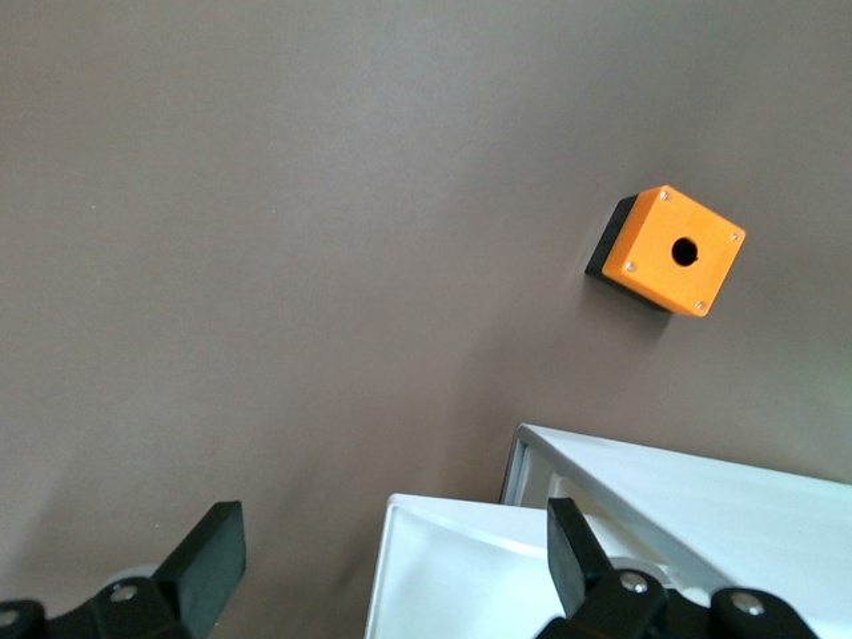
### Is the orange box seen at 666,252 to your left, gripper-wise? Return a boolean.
false

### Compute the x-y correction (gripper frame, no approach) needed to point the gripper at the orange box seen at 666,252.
right by 18.7 cm / up by 8.5 cm

